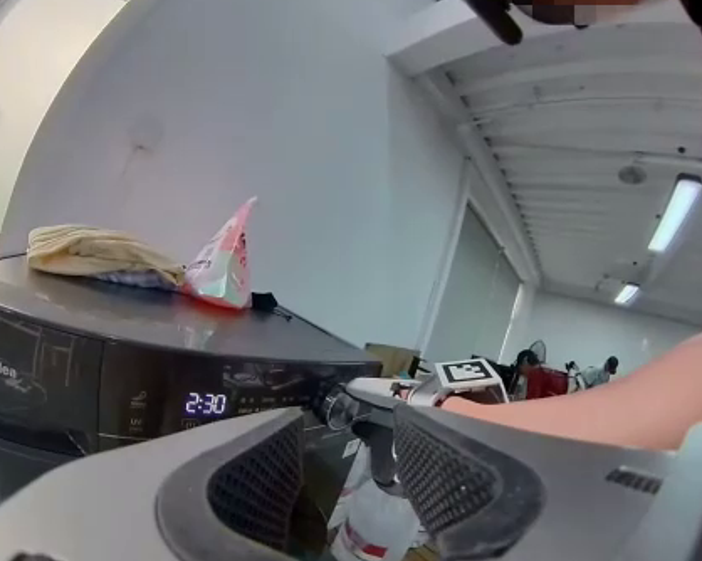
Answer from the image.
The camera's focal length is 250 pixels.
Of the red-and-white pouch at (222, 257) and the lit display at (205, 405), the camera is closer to the lit display.
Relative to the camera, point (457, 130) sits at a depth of 1705 millimetres.
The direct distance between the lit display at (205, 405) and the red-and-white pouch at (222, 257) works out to 297 millimetres.
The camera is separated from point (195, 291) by 405 millimetres.
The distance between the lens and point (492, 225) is 2765 millimetres.
